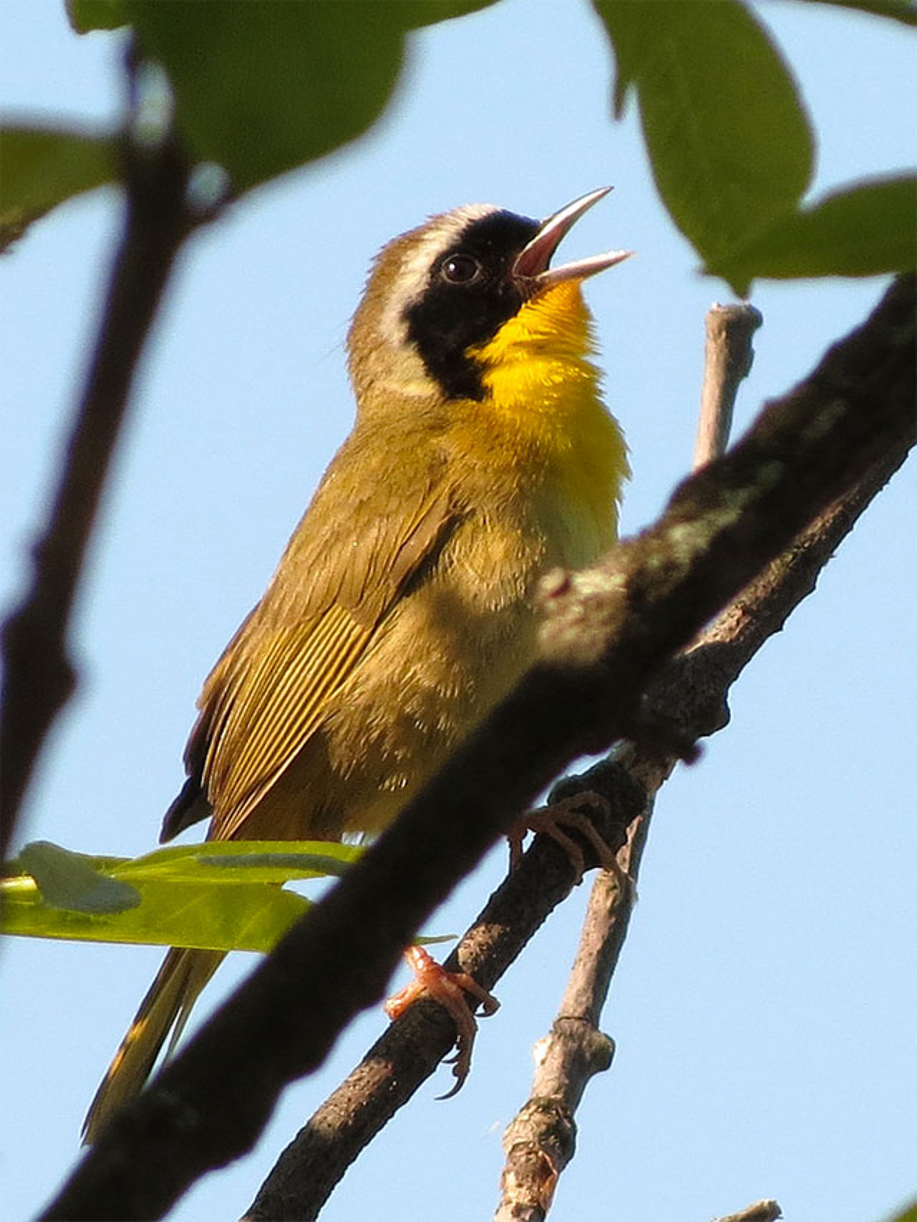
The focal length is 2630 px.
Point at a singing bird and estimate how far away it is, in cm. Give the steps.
Position in the image: (406, 560)
Edges: (90, 1141), (585, 195)
Size in the image = sqrt((585 - 90)^2 + (1141 - 195)^2) = 1068 px
True size ≈ 11.8 cm
Depth = focal length * true size / size in the image = 2630 * 11.8 / 1068 = 29.1 cm
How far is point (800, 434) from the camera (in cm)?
13.5
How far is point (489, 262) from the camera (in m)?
0.32
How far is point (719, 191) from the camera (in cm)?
14.1
